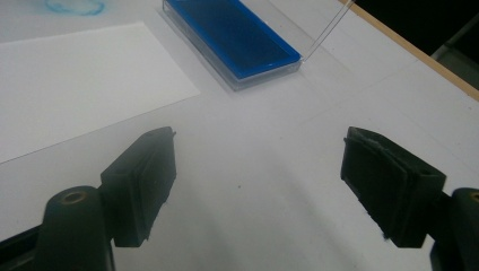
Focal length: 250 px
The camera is 15 cm above the tabletop.
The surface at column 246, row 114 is 0 cm above the tabletop.
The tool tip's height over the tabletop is 6 cm.
